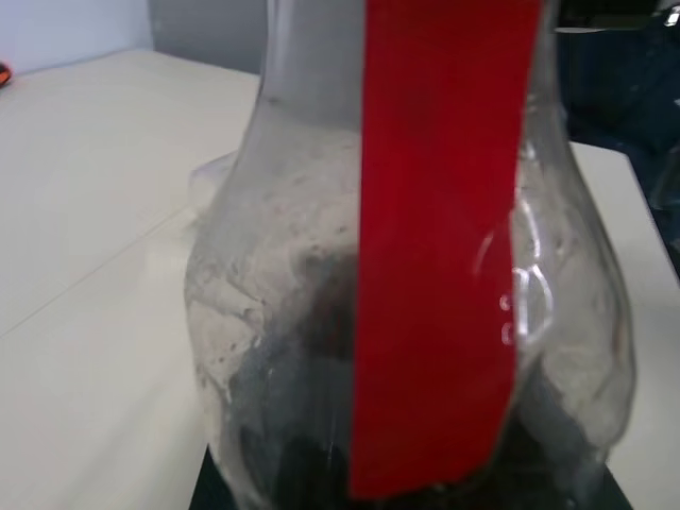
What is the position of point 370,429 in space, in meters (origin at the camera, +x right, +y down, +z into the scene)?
(0.005, 0.026, 0.063)

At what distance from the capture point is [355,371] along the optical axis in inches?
2.68

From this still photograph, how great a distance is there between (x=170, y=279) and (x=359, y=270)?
23.3 cm

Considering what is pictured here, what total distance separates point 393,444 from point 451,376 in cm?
1.4

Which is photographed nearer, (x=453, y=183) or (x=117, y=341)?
(x=453, y=183)

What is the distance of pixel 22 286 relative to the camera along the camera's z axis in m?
0.256

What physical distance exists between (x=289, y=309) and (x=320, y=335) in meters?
0.060

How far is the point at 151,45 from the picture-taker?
2.534 ft

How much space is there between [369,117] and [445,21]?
2.1 centimetres

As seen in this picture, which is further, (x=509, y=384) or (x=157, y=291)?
(x=157, y=291)

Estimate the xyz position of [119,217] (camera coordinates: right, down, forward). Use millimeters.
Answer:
(-171, -32, 324)

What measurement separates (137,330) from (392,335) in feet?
0.695

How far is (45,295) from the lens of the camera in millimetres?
252

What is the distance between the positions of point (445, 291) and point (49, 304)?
26.0 centimetres

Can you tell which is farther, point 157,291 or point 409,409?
point 157,291

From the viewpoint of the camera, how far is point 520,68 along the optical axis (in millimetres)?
77

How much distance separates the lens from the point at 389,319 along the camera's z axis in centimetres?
7.0

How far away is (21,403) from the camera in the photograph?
197 millimetres

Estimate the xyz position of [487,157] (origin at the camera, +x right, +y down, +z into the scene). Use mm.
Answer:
(28, -19, 79)

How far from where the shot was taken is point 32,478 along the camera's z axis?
17.2 cm

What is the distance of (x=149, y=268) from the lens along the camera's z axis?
281 mm
